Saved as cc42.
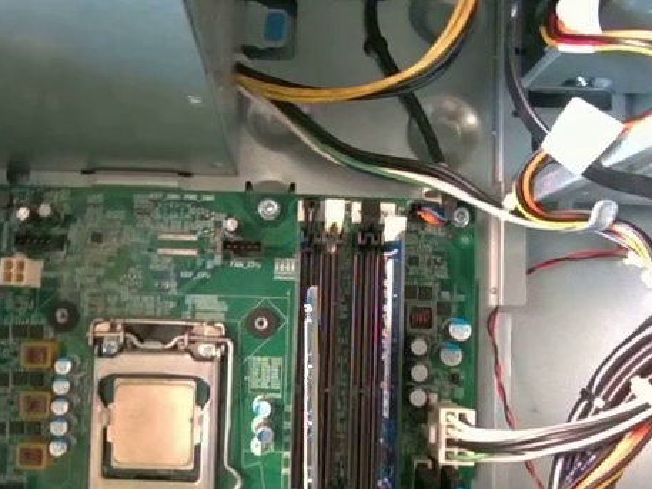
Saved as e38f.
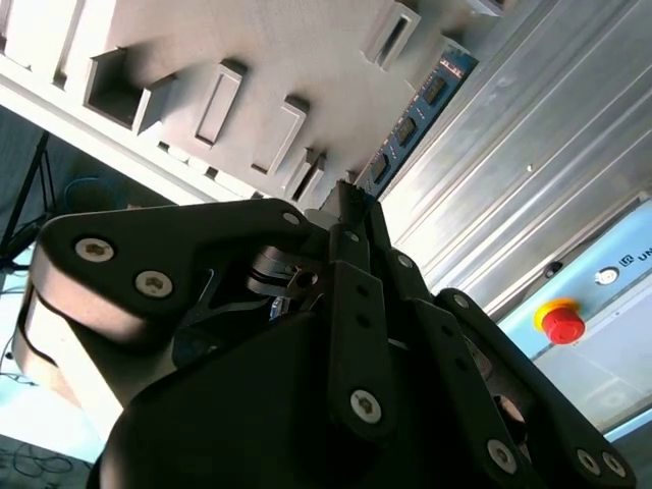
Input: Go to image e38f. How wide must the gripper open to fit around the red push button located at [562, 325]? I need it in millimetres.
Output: About 33 mm, judging by the image.
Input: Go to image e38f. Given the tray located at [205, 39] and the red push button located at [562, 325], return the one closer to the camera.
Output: The tray is closest.
